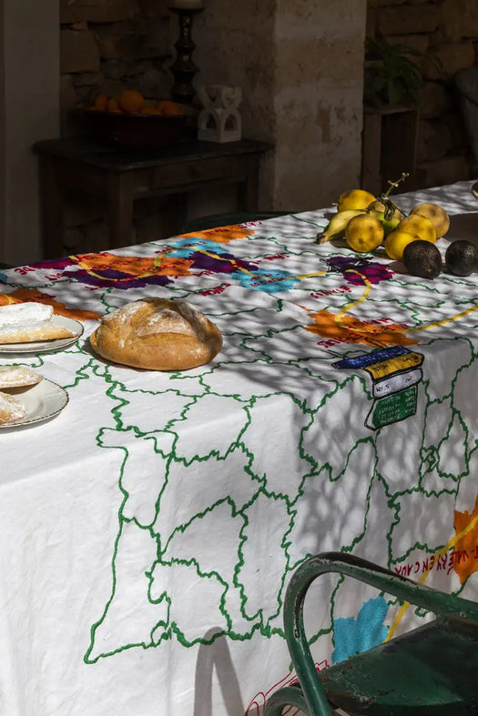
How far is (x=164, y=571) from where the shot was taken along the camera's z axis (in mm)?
1733

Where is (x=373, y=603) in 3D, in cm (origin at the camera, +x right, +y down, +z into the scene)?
(23, 42, 209)

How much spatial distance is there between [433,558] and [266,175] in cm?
277

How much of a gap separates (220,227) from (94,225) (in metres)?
2.07

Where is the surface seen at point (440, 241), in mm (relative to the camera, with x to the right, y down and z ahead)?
(455, -263, 2794)

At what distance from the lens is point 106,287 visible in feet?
7.89

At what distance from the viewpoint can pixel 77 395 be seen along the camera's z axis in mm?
1834

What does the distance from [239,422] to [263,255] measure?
0.96 m

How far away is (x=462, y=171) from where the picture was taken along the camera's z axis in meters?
6.44

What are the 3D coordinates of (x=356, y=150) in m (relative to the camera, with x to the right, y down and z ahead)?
(0.48, -0.84, 5.03)

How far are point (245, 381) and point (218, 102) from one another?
284cm

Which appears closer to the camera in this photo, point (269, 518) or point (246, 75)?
point (269, 518)

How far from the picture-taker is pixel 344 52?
482 cm

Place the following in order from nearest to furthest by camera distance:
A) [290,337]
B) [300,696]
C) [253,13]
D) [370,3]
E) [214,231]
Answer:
[300,696], [290,337], [214,231], [253,13], [370,3]

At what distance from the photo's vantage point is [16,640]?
1.56 m

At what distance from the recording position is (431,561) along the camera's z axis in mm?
2182

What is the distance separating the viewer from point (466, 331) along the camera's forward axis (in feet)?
7.17

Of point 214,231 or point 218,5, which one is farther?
point 218,5

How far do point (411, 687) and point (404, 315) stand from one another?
787mm

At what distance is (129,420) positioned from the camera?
1740 mm

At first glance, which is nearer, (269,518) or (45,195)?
(269,518)

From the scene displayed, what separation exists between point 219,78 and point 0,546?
3.55 metres

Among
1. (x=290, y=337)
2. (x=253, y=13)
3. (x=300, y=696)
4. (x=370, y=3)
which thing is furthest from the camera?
(x=370, y=3)
